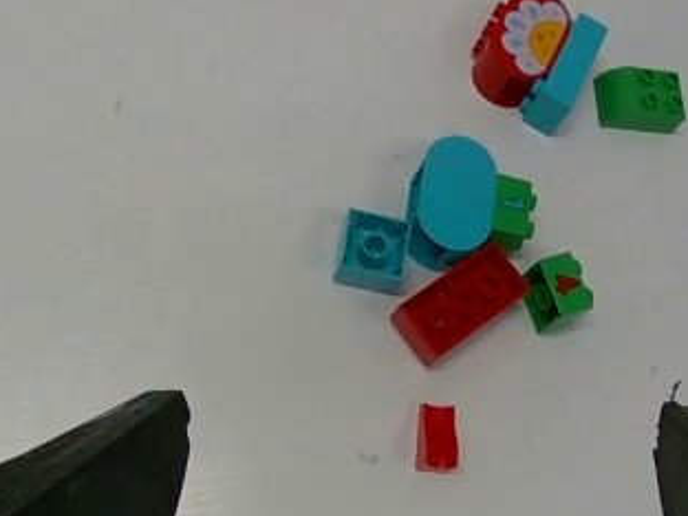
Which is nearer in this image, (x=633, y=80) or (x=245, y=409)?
(x=245, y=409)

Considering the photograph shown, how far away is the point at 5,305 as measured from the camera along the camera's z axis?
400mm

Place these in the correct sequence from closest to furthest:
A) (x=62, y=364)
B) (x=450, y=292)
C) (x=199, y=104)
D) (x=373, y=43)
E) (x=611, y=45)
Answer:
(x=62, y=364), (x=450, y=292), (x=199, y=104), (x=373, y=43), (x=611, y=45)

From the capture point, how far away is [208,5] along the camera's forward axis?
475mm

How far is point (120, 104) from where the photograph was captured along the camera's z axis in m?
0.445

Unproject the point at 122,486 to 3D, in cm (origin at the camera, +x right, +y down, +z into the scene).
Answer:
(-3.1, 3.2, 12.4)

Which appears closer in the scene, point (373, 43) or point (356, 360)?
point (356, 360)

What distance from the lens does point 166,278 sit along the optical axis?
0.417 metres

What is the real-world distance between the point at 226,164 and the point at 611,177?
0.706 ft

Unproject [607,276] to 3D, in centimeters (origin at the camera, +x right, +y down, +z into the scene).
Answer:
(14.4, 1.0, 46.3)

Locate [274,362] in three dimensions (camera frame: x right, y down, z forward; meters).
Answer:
(-0.032, 0.049, 0.411)

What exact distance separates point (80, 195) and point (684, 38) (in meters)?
0.372

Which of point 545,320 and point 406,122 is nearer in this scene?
point 545,320

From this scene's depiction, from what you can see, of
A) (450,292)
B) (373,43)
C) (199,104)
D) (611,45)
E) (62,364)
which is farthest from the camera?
(611,45)

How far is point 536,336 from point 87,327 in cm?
21.8

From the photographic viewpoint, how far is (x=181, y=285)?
0.417 meters

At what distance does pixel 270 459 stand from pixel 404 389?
73 millimetres

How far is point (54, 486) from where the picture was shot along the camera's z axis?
4.10 inches

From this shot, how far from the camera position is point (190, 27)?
0.468 metres

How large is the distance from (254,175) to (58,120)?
95 millimetres

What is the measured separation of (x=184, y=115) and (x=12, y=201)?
91 millimetres

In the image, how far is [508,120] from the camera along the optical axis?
0.487 m

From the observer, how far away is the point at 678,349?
1.491 feet
